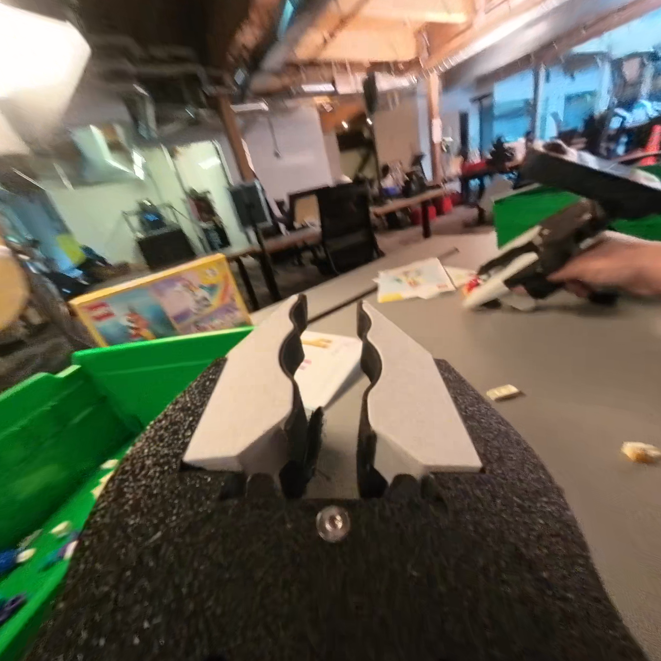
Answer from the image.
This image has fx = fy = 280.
**What distance is pixel (168, 254) from the camera at? Use centimeters. Reply in plain English.**
Estimated at 281.8 centimeters.

**distance from pixel (40, 564) to pixel (177, 321)? Use centimeters. Reply in plain English.**
About 26.9 centimeters apart.

**Tell me which of pixel (75, 326) and pixel (91, 221) is more distant from the lens. Reply in plain English.**
That's pixel (91, 221).

